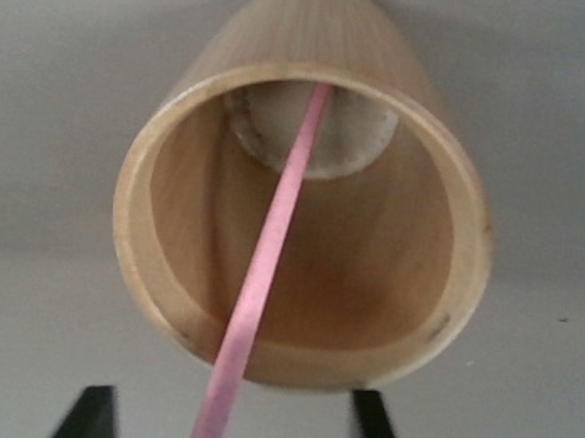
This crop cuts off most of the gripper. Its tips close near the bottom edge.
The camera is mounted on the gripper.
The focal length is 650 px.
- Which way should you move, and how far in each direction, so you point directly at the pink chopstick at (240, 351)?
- Right 0.2 cm, up 2.2 cm.
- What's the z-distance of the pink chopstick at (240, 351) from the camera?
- Around 15.1 cm.
